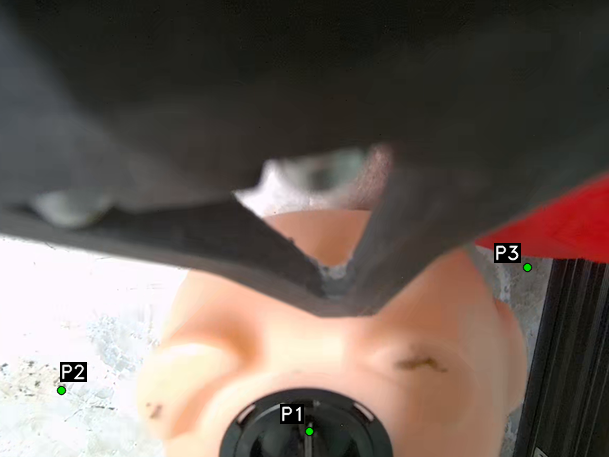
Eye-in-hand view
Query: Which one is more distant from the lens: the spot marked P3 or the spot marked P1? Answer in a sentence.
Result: I think the spot marked P3.
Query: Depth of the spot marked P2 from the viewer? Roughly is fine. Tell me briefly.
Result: Approximately 16cm.
